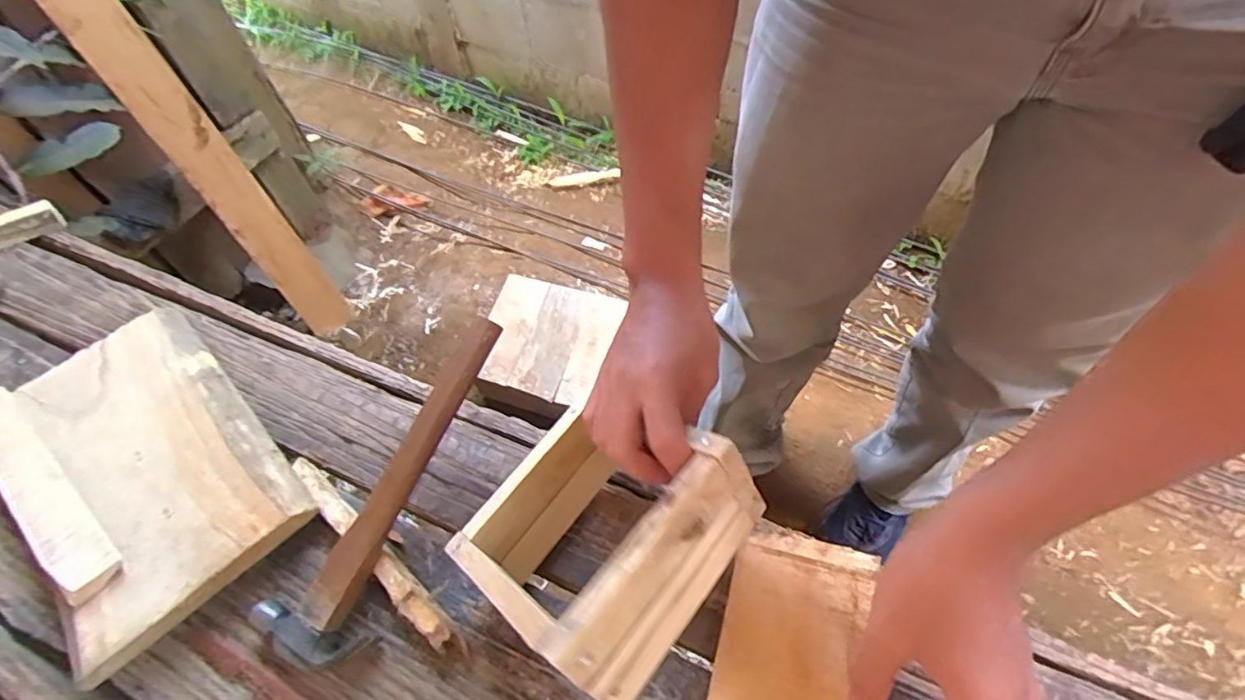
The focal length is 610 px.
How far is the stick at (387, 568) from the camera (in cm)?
46.9
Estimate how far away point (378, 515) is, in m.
0.448
